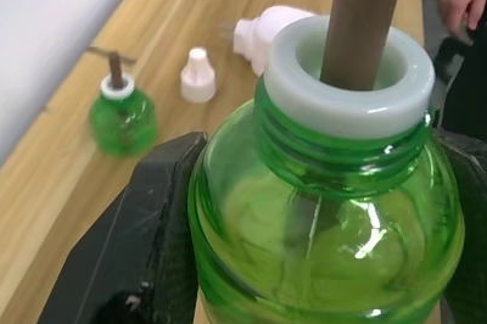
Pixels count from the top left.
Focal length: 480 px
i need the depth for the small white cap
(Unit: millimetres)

Around 340 mm

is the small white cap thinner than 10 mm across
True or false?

False

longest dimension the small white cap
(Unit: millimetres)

Around 39 mm

